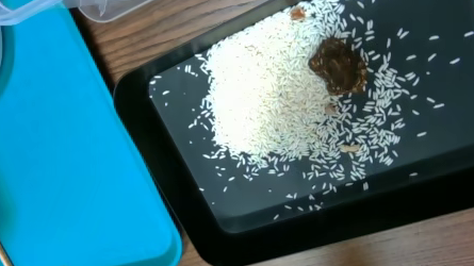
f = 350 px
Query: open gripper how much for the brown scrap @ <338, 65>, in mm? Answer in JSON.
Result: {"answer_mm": 28}
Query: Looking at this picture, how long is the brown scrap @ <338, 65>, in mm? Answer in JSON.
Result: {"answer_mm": 45}
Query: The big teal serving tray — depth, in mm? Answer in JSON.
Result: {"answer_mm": 338}
